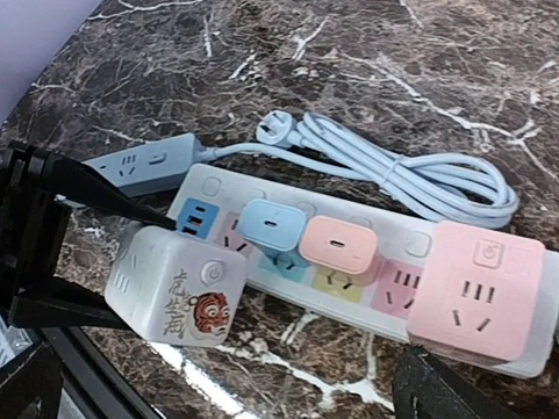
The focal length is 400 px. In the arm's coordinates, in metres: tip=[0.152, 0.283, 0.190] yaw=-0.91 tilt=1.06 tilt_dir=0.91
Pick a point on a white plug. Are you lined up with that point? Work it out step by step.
White plug: at (174, 286)
Where the gripper would land if lowered vertically: (339, 381)
Gap right in the image ≈ -0.057 m
Gap up in the image ≈ 0.047 m
Image right, in the arm's axes = (cos(yaw), sin(yaw)) = (cos(-0.91), sin(-0.91)) = (0.614, -0.790)
Image up, in the arm's axes = (-sin(yaw), cos(yaw)) = (0.790, 0.614)
Move = gap right · image right + gap up · image up = -0.057 · (0.614, -0.790) + 0.047 · (0.790, 0.614) = (0.002, 0.074) m
Goal = tip + move = (0.152, 0.283) + (0.002, 0.074) = (0.154, 0.357) m
Length of the move = √(0.002² + 0.074²) = 0.074 m
Lined up (within 0.02 m)? 0.074 ≥ 0.02, so no
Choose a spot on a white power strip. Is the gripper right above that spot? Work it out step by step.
White power strip: at (375, 308)
Where the gripper would land if lowered vertically: (339, 381)
Gap right in the image ≈ 0.030 m
Gap up in the image ≈ 0.042 m
Image right, in the arm's axes = (cos(yaw), sin(yaw)) = (cos(-0.91), sin(-0.91)) = (0.614, -0.790)
Image up, in the arm's axes = (-sin(yaw), cos(yaw)) = (0.790, 0.614)
Move = gap right · image right + gap up · image up = 0.030 · (0.614, -0.790) + 0.042 · (0.790, 0.614) = (0.052, 0.002) m
Goal = tip + move = (0.152, 0.283) + (0.052, 0.002) = (0.204, 0.285) m
Length of the move = √(0.052² + 0.002²) = 0.052 m
Lined up (within 0.02 m)? 0.052 ≥ 0.02, so no
